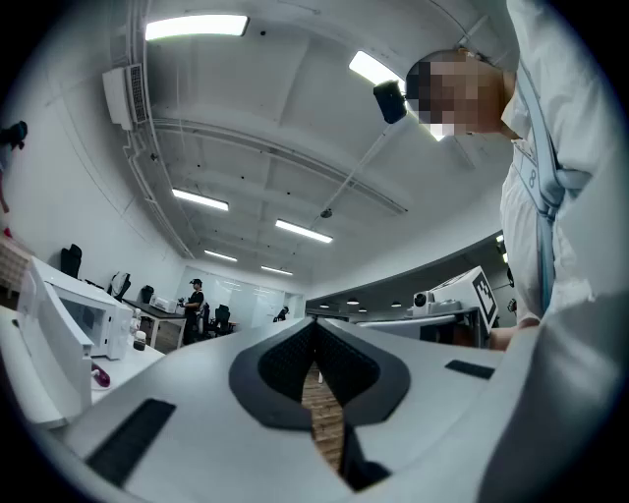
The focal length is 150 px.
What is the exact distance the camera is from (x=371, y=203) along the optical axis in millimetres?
2954

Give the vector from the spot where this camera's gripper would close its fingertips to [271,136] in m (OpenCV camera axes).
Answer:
(-0.609, -1.660, 1.694)

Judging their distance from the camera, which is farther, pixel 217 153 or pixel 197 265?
pixel 197 265

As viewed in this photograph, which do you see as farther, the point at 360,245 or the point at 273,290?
the point at 273,290

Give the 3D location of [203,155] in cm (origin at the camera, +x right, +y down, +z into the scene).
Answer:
(-213.1, -178.6, 222.2)

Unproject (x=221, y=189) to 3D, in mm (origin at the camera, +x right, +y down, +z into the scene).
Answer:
(-2153, -1366, 3028)

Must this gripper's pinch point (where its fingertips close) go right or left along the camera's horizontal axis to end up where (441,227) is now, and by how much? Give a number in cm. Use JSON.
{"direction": "right", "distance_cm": 222.8}

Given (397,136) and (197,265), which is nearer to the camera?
(397,136)

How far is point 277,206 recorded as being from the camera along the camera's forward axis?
3488 mm

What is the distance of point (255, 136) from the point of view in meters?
1.792

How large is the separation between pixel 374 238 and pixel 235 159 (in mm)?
3487

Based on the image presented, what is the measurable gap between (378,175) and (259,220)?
10.595 ft

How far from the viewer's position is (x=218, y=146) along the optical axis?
208.4 centimetres

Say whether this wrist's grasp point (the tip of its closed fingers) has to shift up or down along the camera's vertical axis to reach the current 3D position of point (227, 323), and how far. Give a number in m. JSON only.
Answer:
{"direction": "down", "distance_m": 2.097}

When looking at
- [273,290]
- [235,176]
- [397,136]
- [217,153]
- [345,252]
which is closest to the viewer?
[397,136]

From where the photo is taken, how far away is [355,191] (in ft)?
8.300

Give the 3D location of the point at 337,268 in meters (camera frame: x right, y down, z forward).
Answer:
(0.769, 0.687, 4.663)

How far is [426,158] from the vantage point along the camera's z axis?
180.0cm

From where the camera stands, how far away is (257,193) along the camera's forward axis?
301.7cm

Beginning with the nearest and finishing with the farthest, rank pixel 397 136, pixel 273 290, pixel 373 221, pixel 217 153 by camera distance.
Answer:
1. pixel 397 136
2. pixel 217 153
3. pixel 373 221
4. pixel 273 290

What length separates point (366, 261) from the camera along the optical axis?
365.4 cm

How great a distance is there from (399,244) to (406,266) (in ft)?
1.639

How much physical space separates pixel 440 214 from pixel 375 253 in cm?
166.7

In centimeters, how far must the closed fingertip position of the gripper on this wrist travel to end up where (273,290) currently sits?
619.6

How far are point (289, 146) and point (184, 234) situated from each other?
4.809 metres

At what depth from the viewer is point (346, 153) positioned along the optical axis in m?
2.005

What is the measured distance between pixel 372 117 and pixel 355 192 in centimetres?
141.0
